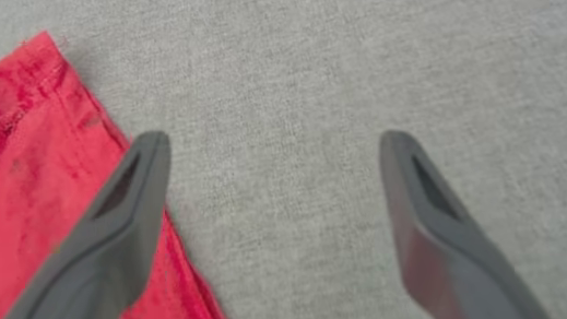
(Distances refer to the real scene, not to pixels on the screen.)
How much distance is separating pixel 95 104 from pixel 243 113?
0.073m

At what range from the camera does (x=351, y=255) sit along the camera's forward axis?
0.186m

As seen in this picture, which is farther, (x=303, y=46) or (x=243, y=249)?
(x=303, y=46)

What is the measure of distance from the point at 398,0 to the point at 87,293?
0.207 meters

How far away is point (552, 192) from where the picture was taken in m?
0.183

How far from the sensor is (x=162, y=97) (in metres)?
0.238

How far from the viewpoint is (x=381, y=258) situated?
0.184 metres

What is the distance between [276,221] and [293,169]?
0.070 feet

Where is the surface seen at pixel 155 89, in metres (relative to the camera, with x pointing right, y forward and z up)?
(-0.059, 0.243, 0.033)

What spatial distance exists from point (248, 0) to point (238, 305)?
5.94 inches

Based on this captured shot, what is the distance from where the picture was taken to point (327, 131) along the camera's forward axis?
211 millimetres

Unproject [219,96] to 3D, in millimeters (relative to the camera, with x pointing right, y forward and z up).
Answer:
(-28, 231, 28)

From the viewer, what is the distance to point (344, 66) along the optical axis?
22.7cm

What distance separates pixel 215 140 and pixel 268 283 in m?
0.064

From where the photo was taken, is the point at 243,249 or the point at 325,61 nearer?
the point at 243,249

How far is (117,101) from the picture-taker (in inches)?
9.58

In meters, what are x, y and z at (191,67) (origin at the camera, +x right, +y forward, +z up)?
(-0.043, 0.245, 0.043)

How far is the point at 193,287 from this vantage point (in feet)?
0.615

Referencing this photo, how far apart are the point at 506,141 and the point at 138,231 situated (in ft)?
0.501

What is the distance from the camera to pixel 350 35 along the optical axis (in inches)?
9.25
